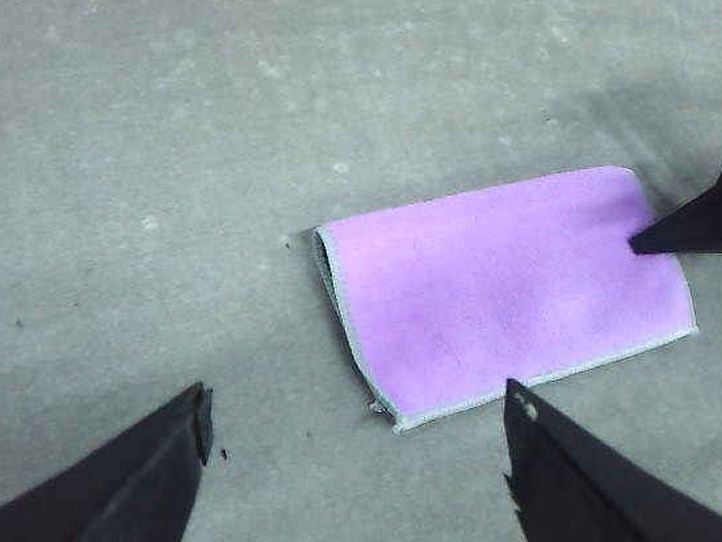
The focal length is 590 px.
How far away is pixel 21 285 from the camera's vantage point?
31.7cm

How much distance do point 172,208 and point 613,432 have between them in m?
0.29

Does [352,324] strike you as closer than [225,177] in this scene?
Yes

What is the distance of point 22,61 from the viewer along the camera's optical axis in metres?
0.38

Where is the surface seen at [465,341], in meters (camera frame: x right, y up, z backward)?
(0.061, -0.041, -0.350)

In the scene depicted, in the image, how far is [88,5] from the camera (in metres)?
0.41

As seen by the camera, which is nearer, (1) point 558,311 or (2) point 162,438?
(2) point 162,438

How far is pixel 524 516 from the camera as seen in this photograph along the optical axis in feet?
0.38

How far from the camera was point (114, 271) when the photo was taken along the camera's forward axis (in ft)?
1.09

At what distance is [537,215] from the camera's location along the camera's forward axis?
0.39 m

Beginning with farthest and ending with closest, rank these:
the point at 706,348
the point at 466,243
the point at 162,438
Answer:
the point at 706,348, the point at 466,243, the point at 162,438

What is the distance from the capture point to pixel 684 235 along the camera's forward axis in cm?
38.8

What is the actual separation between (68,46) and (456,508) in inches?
14.56

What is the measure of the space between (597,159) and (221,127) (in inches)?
10.90

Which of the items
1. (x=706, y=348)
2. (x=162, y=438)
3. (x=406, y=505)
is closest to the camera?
(x=162, y=438)

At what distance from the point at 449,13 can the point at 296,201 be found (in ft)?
0.74

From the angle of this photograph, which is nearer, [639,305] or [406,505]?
[406,505]

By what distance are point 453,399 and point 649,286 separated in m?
0.17

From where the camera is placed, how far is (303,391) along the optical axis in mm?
326

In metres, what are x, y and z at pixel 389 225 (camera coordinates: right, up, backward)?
(0.017, 0.028, -0.356)

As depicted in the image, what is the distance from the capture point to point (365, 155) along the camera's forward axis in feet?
1.32

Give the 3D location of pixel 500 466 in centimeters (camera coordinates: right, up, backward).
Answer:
(7.7, -10.8, -33.3)

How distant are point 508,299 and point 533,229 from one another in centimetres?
5.4
